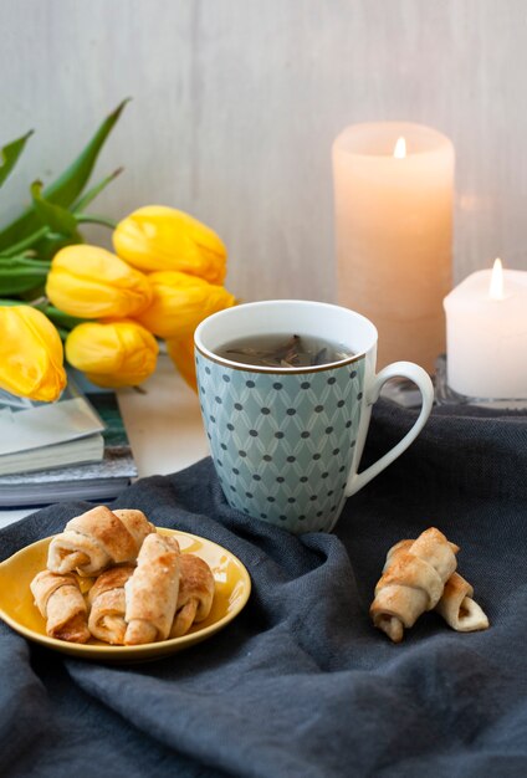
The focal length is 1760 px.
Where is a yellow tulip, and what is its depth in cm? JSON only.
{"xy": [170, 244], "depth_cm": 99.5}
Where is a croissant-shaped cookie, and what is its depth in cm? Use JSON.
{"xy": [413, 582], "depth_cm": 78.9}
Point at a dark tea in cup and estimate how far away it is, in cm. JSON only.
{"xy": [284, 351], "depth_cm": 87.1}
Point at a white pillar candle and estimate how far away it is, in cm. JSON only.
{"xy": [395, 234], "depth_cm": 102.7}
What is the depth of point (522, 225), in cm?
113.6
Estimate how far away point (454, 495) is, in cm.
90.1
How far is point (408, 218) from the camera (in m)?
1.023
